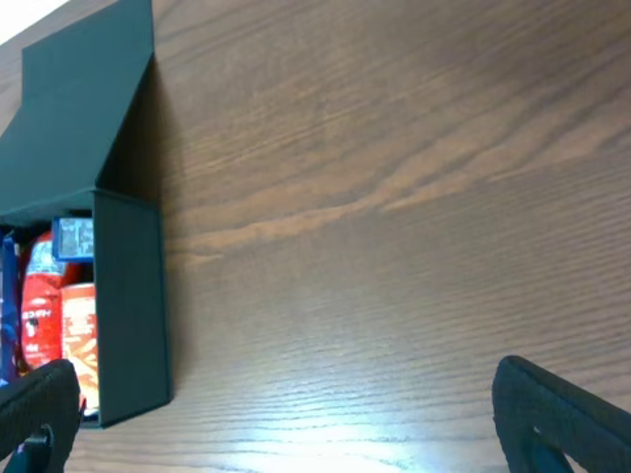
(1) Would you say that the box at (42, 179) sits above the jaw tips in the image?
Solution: Yes
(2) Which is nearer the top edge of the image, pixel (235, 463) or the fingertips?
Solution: The fingertips
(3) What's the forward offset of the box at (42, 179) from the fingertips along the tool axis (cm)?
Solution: 29.0 centimeters
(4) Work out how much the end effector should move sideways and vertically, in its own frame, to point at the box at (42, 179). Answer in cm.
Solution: Left by 21.3 centimeters and down by 4.1 centimeters
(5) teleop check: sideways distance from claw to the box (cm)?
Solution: Left by 21.3 centimeters
